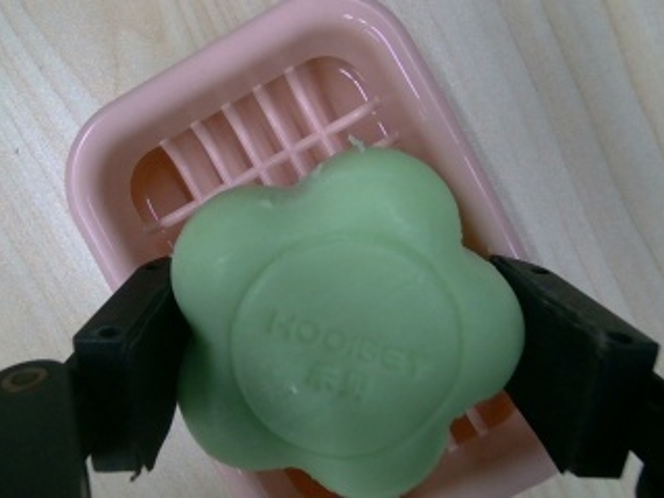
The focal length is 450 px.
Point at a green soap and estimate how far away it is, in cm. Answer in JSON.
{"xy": [353, 316], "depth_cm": 6.2}
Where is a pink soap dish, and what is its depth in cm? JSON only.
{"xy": [314, 79], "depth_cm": 11.0}
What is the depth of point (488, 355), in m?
0.064
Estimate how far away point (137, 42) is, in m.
0.131
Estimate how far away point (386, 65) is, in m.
0.098
